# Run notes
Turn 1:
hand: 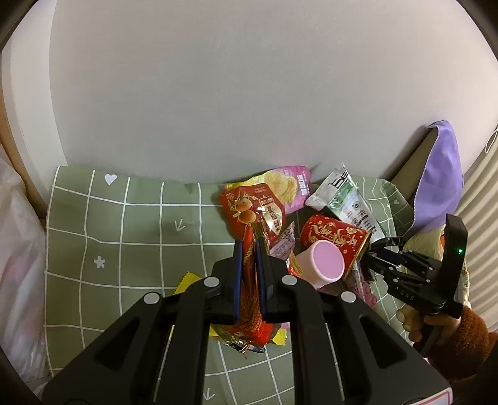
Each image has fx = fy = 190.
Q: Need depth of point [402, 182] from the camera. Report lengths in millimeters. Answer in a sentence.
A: It's 348 mm away.
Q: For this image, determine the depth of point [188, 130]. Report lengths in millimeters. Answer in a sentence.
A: The depth is 185 mm.
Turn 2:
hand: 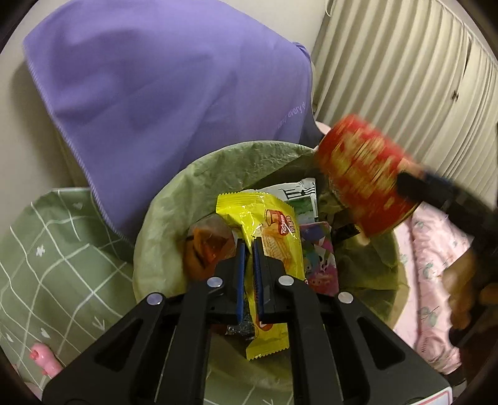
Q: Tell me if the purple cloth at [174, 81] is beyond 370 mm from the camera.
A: no
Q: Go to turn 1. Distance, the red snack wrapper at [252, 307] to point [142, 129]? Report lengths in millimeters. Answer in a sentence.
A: That's roughly 187 mm.
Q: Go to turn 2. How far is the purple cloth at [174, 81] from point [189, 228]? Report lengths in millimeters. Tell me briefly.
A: Somewhere around 152 mm.
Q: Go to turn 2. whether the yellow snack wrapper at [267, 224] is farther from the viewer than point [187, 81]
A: no
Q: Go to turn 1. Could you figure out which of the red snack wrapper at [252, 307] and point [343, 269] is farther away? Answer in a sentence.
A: It's point [343, 269].
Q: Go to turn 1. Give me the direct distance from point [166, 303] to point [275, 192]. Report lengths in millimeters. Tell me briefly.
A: 214 mm or so.
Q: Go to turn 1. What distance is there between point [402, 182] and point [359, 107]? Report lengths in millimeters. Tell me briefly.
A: Around 265 mm.
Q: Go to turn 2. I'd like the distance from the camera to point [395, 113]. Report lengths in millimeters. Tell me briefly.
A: Estimated at 1073 mm.
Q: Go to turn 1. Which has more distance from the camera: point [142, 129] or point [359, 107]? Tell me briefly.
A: Point [359, 107], by depth.
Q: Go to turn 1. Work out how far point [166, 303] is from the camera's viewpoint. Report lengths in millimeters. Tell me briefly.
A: Depth: 70 mm.
